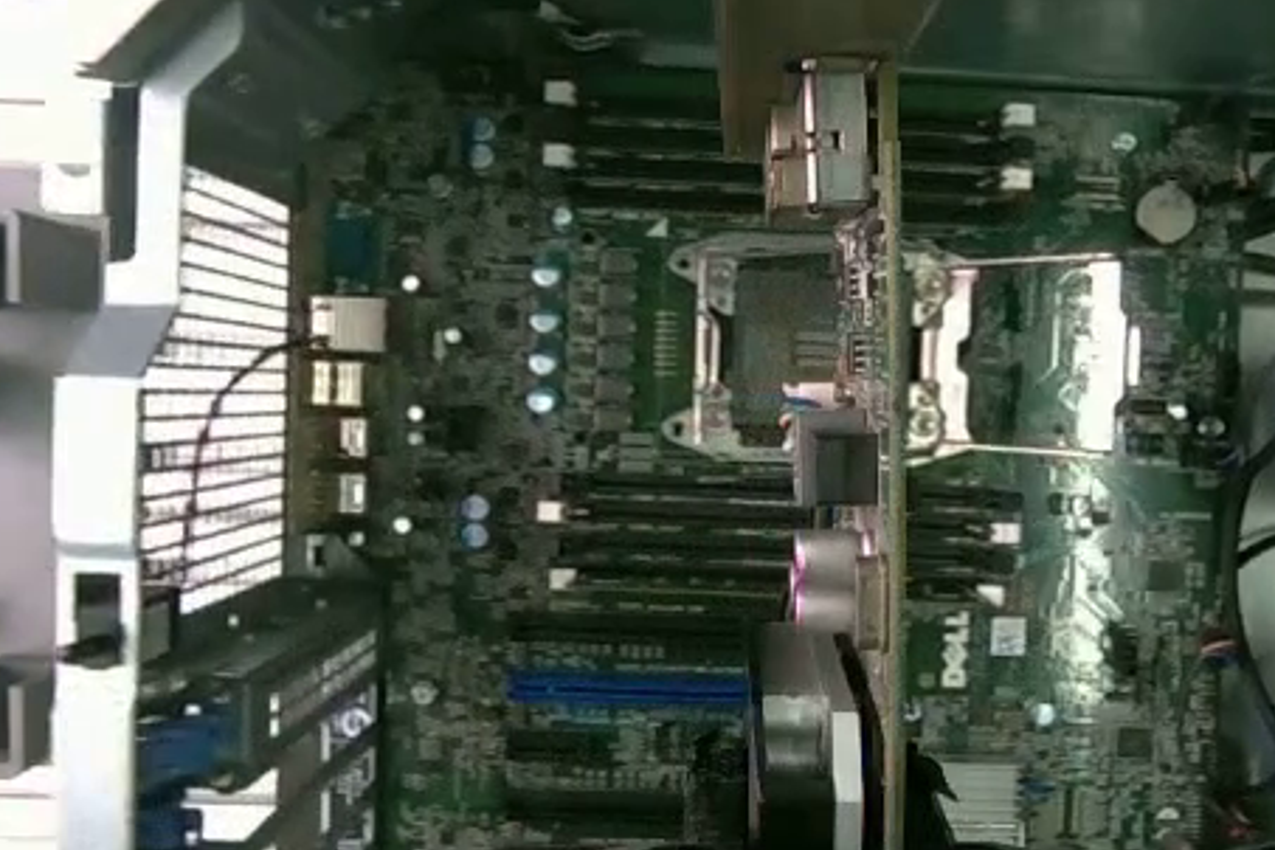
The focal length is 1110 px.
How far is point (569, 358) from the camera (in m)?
0.369
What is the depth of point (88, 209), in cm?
23.3
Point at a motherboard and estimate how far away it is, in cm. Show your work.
Location: (555, 468)
Edge pixels: (321, 464), (1218, 483)
Size in pixels = √((1218 − 321)² + (483 − 464)²) = 897 px
Physical size ≈ 29.7 cm
Depth = focal length × physical size ÷ size in pixels = 1110 × 29.7 ÷ 897 = 36.8 cm
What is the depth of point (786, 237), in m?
0.366
